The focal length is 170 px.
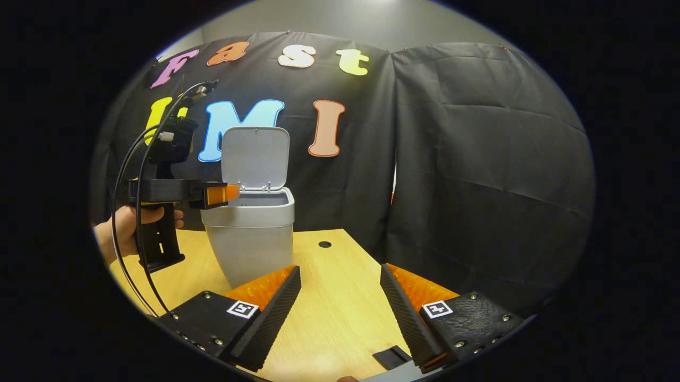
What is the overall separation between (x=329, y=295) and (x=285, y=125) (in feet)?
2.316

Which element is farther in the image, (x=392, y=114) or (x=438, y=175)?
(x=392, y=114)

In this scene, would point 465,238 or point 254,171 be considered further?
point 465,238

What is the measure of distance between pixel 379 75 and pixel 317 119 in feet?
1.711

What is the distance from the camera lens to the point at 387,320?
26.3cm

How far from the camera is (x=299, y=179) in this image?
2.435ft

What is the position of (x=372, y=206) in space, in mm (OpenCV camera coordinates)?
(169, 61, 887)

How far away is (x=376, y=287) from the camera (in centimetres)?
40.1

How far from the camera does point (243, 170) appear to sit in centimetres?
41.2

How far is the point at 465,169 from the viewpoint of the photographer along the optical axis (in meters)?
0.505

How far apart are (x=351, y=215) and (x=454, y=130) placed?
69.9 cm

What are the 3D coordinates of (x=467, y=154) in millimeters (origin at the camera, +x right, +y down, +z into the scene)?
(480, -183, 487)

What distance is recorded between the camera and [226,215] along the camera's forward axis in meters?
0.252

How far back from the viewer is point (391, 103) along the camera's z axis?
29.13 inches

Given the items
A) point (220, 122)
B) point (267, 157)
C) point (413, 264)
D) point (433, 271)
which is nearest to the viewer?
point (267, 157)

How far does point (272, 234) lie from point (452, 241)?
0.664m

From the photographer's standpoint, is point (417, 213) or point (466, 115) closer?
point (466, 115)

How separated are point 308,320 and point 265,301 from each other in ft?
0.960

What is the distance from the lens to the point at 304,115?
2.108ft

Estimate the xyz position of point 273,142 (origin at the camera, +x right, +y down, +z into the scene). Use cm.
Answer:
(-18.2, -16.7, 41.1)

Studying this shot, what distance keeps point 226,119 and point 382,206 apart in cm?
88.8

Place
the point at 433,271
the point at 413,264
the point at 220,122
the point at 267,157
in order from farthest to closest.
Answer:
the point at 413,264, the point at 433,271, the point at 220,122, the point at 267,157

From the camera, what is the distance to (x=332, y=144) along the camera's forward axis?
753mm
